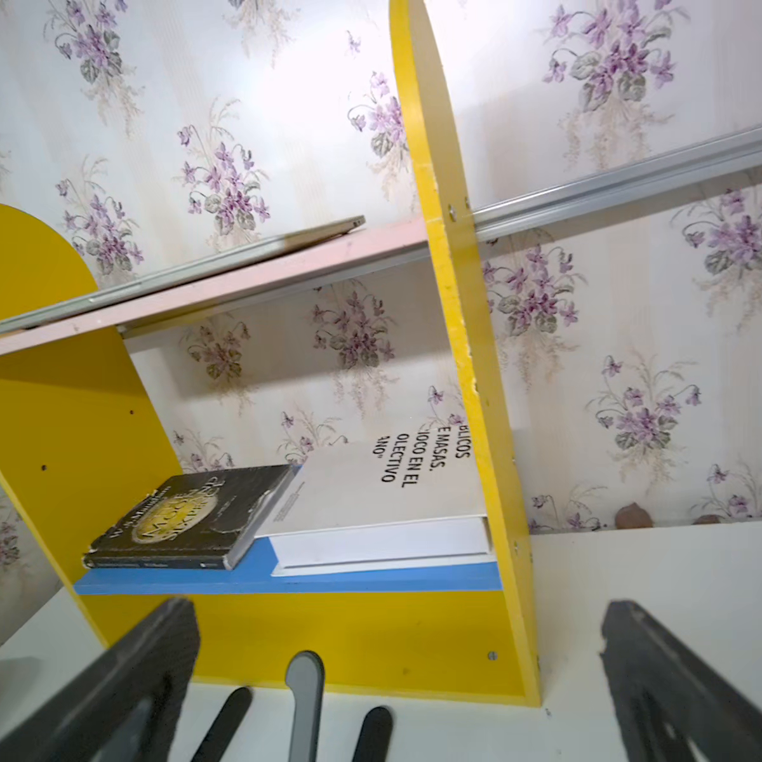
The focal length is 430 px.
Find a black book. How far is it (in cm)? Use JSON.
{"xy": [193, 525], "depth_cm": 50.1}
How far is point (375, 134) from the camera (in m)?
0.494
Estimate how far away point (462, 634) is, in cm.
46.0
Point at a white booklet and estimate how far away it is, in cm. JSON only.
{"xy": [380, 503], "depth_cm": 39.6}
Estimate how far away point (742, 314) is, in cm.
46.7
